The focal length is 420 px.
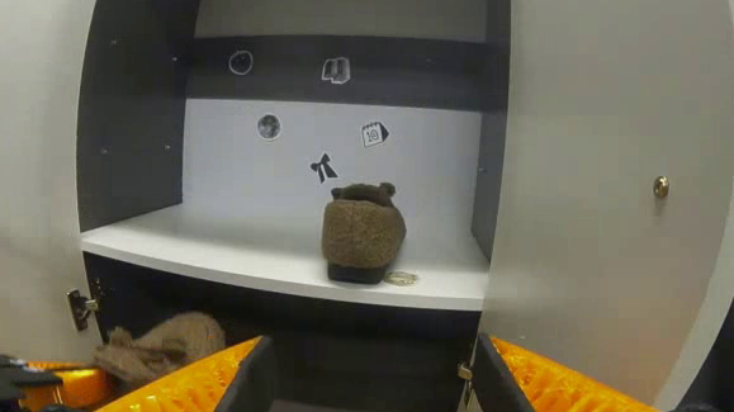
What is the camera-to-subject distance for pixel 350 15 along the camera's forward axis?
23.31 inches

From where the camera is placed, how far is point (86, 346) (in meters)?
0.389

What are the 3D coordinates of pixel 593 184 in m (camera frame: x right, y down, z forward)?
(0.104, -0.009, 0.165)

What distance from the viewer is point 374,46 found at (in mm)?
599

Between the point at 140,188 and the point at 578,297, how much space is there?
589mm

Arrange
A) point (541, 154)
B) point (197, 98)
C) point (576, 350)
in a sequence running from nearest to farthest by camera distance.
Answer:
point (576, 350)
point (541, 154)
point (197, 98)

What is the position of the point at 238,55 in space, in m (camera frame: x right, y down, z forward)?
(-0.221, -0.288, 0.623)

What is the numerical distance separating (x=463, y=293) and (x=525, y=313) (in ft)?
0.419

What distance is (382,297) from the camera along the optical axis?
1.198ft

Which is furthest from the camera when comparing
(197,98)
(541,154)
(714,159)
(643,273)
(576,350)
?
(197,98)

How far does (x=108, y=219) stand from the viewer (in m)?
0.476

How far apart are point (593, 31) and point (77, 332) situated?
581mm

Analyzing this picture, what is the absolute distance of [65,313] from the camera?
0.362 m

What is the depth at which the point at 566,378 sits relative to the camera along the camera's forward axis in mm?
105

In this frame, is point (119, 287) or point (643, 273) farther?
point (119, 287)

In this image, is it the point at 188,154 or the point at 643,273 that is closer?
the point at 643,273

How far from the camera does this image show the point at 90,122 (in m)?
0.407

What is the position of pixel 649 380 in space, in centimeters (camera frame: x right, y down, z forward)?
(9.4, 7.0, 10.0)

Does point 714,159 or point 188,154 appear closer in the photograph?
point 714,159

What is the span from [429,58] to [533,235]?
17.66 inches

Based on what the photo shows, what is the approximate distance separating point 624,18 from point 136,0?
0.584 metres

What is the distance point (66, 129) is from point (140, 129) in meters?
0.167

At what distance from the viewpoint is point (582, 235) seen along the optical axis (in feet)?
0.569
